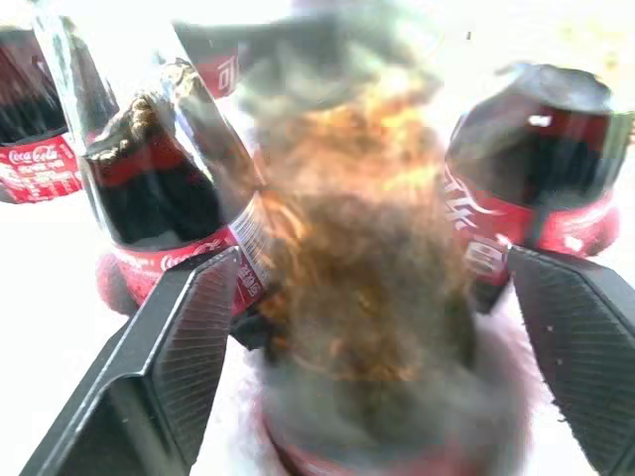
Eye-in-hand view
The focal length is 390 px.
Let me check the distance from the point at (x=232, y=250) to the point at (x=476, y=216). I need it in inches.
approximately 2.6 in
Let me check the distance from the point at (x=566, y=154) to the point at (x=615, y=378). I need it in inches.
approximately 2.1 in
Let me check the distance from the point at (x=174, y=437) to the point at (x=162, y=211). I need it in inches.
approximately 2.0 in
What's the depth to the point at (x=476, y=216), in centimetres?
approximately 10.7 cm
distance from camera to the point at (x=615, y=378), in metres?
approximately 0.064 m
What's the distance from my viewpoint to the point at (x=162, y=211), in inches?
approximately 3.7 in
